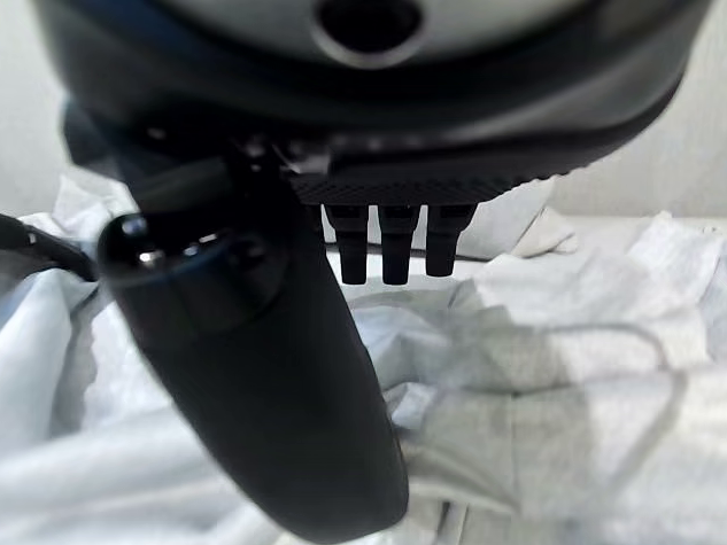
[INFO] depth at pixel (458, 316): 180mm.
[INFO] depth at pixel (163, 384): 61mm.
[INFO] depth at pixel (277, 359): 66mm.
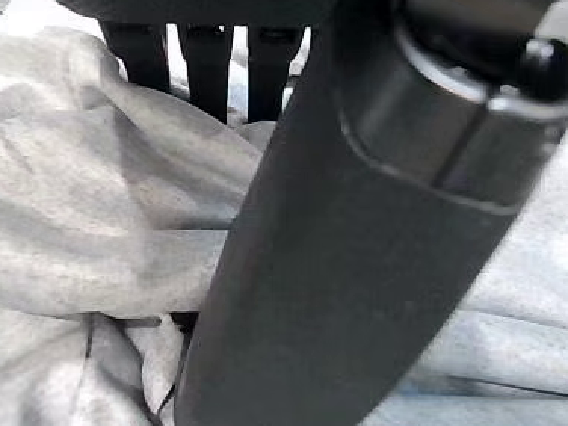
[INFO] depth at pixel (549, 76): 52mm.
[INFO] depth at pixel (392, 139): 51mm.
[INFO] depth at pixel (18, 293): 92mm.
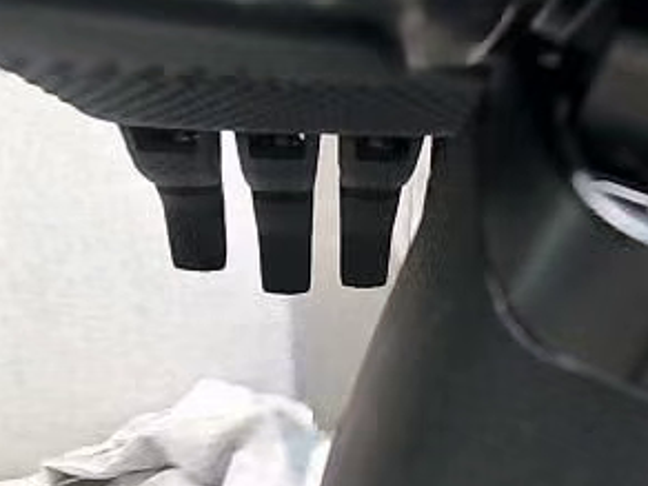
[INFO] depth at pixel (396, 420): 67mm.
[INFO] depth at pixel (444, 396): 61mm.
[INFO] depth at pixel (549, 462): 58mm.
